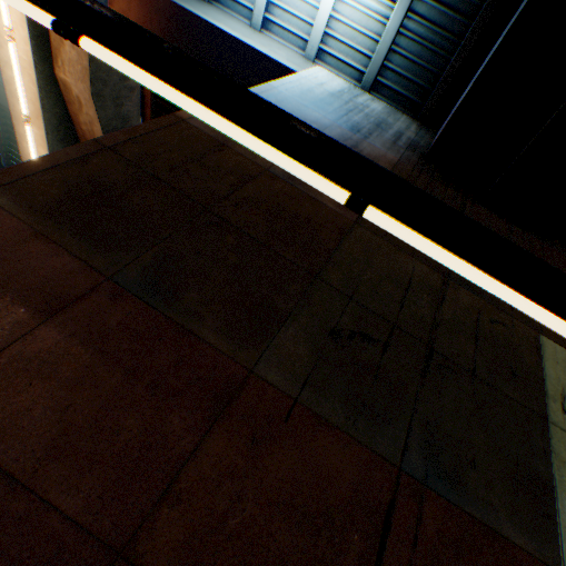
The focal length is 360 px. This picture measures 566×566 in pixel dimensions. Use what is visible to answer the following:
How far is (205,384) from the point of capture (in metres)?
2.84

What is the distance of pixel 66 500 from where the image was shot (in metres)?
2.08

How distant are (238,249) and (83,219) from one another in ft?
5.11

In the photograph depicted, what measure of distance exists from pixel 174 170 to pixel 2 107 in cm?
1836

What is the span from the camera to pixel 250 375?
9.92 ft

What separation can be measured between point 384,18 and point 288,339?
932 centimetres

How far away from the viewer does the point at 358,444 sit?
114 inches

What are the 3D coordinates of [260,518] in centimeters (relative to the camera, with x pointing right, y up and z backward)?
(-15, -159, -233)

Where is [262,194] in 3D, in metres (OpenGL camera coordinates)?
(-0.27, 1.20, -4.93)

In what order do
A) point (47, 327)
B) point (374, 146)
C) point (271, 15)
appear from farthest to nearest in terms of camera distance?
point (271, 15) → point (374, 146) → point (47, 327)

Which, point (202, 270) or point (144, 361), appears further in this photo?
point (202, 270)

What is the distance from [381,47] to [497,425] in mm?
9162

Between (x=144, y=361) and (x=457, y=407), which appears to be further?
(x=457, y=407)

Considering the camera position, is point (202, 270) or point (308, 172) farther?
point (202, 270)

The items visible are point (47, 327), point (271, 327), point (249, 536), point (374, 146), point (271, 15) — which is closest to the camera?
point (249, 536)

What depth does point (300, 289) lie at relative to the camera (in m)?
3.92

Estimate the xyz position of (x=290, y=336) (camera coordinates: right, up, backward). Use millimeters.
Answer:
(79, -528, -3444)

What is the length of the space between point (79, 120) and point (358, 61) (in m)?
9.52

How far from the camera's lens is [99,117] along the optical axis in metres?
12.0

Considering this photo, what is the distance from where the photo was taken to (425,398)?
11.3ft

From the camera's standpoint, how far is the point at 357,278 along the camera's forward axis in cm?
437

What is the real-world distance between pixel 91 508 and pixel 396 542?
2084 millimetres

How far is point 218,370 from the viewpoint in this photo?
9.71ft
